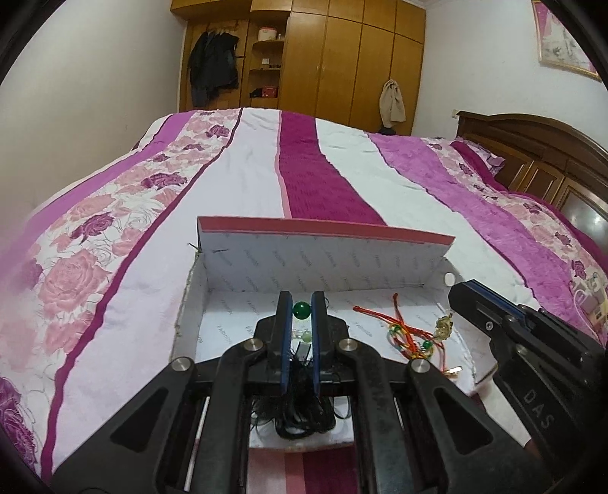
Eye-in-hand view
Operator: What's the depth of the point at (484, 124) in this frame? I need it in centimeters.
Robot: 116.7cm
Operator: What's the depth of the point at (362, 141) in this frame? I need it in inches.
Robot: 40.1in
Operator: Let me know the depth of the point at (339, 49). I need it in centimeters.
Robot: 180.0cm
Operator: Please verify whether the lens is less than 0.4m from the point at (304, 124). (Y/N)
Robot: N
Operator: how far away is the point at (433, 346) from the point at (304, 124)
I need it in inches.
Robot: 42.5in
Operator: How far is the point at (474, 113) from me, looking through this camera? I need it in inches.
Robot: 48.7in
